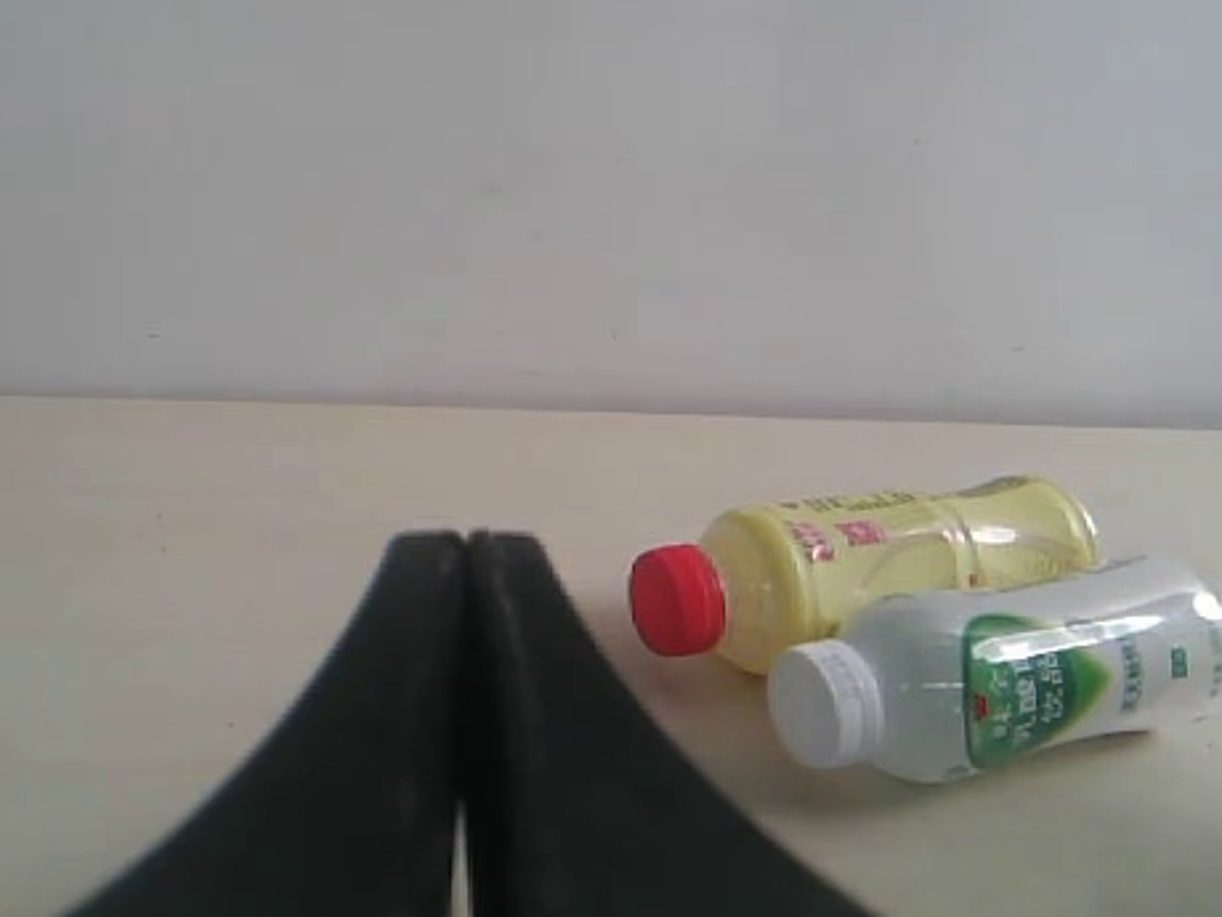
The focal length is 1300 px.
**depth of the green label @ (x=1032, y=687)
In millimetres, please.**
The green label @ (x=1032, y=687) sits about 446 mm away.

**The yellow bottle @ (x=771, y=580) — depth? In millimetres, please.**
Estimated at 489 mm.

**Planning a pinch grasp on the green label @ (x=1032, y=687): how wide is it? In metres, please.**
Somewhere near 0.041 m.

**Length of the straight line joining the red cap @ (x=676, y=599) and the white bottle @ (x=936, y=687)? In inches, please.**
About 3.8 in apart.

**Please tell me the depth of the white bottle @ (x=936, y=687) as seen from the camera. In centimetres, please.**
The camera is 43.6 cm from the white bottle @ (x=936, y=687).

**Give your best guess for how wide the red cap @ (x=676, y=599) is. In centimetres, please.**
That'd be about 3.7 cm.

